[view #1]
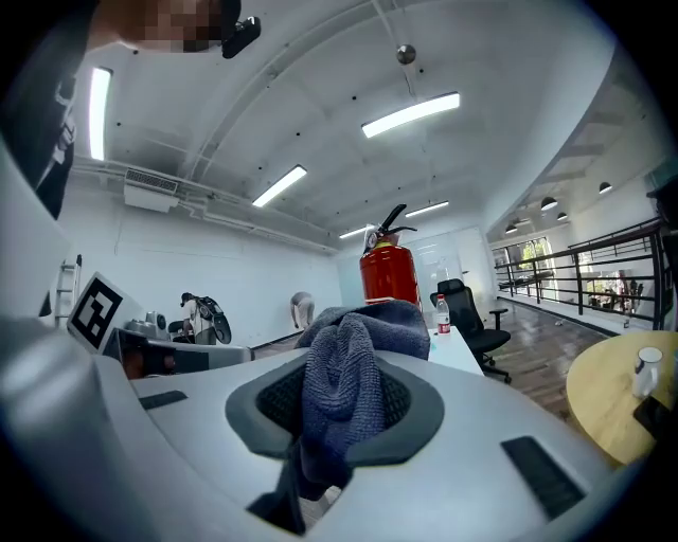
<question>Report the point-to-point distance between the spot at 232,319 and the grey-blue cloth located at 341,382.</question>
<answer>3.92 m</answer>
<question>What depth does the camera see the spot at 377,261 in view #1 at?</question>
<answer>0.34 m</answer>
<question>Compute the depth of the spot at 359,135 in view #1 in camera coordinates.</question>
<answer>2.42 m</answer>
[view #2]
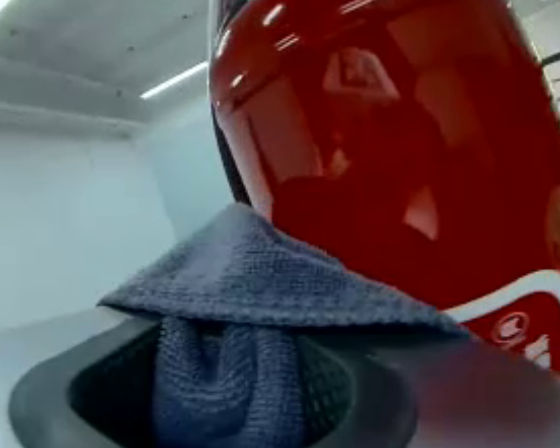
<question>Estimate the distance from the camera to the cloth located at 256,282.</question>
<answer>0.10 m</answer>
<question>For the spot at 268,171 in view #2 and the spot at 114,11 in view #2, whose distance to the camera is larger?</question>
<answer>the spot at 114,11 in view #2</answer>
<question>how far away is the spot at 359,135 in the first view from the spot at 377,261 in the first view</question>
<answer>3.24 m</answer>
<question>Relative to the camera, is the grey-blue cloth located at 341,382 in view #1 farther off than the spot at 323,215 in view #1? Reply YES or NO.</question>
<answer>NO</answer>
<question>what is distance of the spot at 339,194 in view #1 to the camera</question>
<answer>4.26 m</answer>
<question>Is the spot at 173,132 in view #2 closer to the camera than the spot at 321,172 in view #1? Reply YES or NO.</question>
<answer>NO</answer>
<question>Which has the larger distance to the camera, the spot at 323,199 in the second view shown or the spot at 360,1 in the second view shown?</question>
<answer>the spot at 323,199 in the second view shown</answer>
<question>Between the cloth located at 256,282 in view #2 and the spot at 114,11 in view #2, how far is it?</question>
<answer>4.46 m</answer>
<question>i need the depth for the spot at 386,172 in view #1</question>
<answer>3.56 m</answer>
